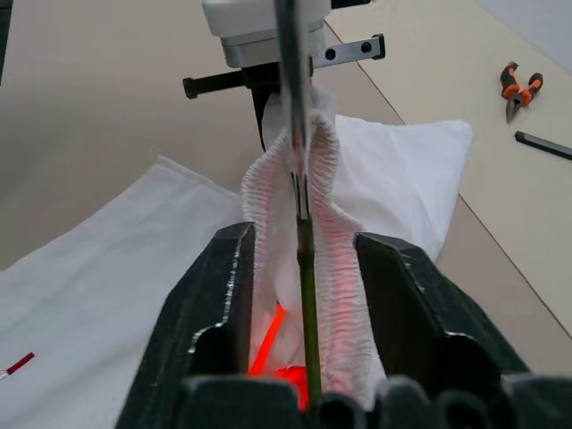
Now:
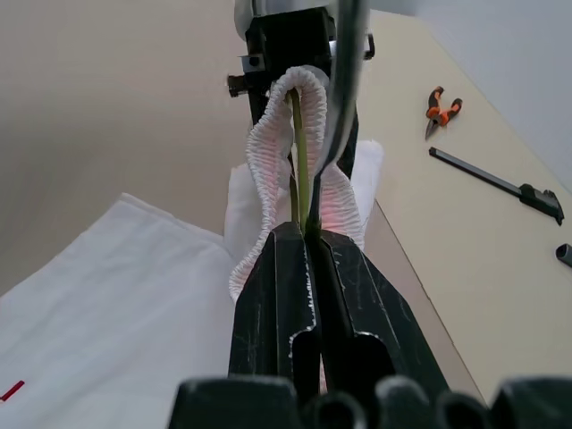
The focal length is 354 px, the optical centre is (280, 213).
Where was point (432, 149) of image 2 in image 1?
[518, 134]
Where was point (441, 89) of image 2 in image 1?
[514, 65]
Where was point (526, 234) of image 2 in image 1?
out of view
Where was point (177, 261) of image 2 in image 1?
hidden
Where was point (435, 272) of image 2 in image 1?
[549, 276]
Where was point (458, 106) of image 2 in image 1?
[539, 82]
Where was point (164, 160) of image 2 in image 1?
[207, 165]
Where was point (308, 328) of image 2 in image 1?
on the gripper
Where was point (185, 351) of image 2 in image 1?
hidden
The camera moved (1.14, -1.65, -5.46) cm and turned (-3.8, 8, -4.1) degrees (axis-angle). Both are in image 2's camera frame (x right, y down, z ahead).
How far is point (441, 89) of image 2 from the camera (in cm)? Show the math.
Same point in image 1: (514, 65)
Lens distortion: small
Corrected for the turn = (514, 65) rotated by (3.8, -8, 4.1) degrees = (464, 64)
Shift in y = 64 - 89 = -25 px
Pixels from centre = 64 - 213 = -149 px
Depth = (focal length * move down - pixels from centre * move ahead) / shift = (354 * (-1.65) - (-149) * (-5.46)) / (-25) = (-584.1 - 813.54) / (-25) = -1397.64 / (-25) = 55.9 cm
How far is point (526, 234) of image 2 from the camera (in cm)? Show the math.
Same point in image 1: out of view, so can't triangulate
Depth: about 45.4 cm
